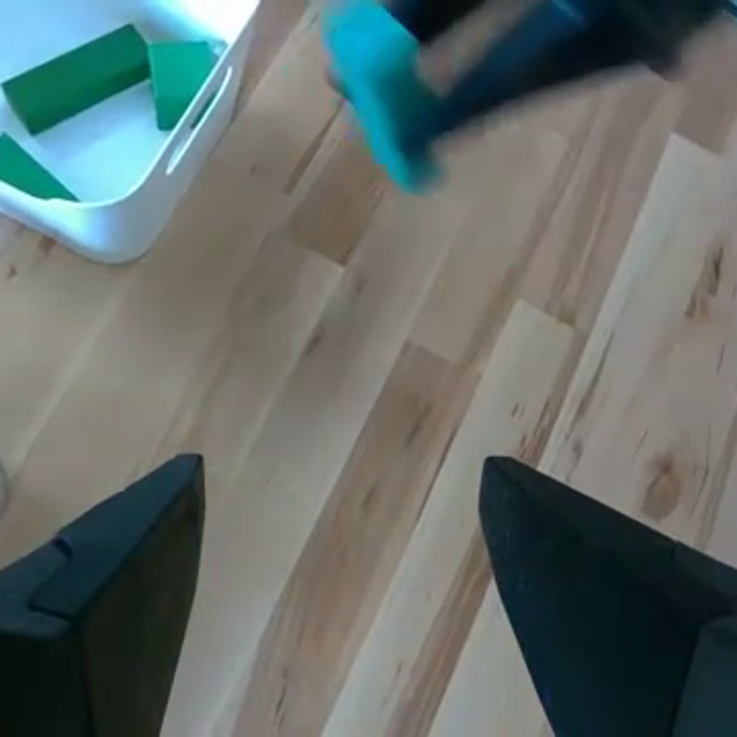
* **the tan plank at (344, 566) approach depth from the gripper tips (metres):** 0.166
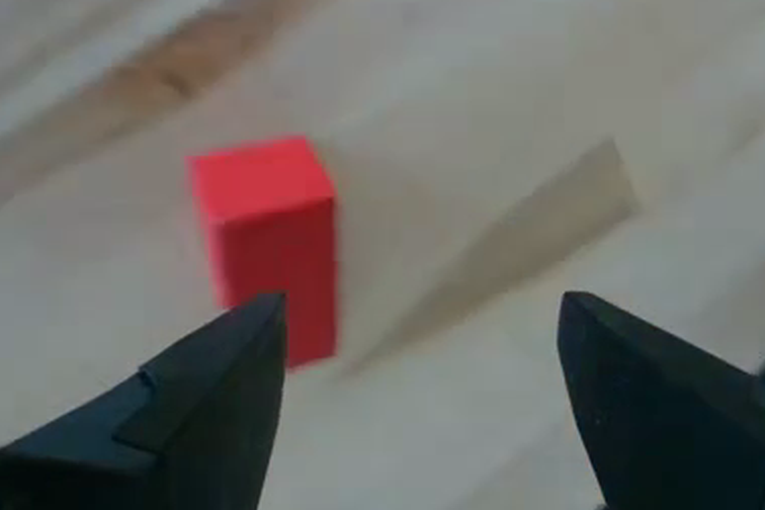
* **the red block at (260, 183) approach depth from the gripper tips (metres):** 0.055
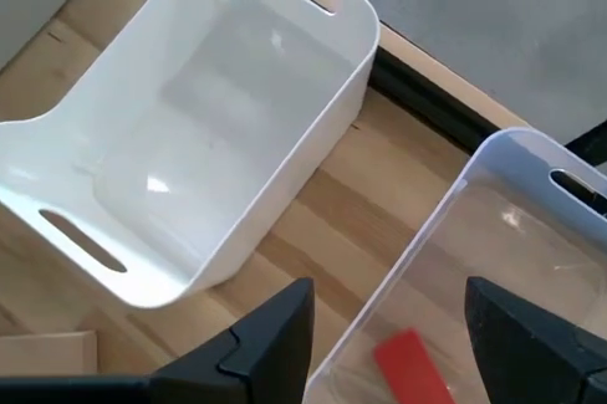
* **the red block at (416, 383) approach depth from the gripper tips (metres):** 0.106
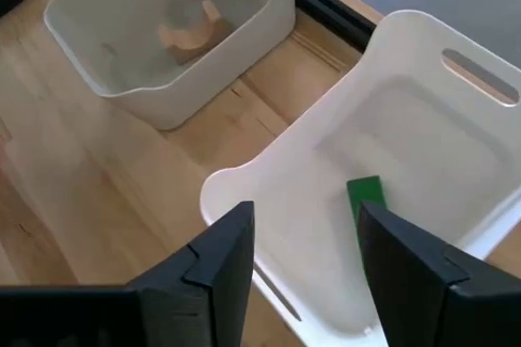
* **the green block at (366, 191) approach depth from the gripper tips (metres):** 0.138
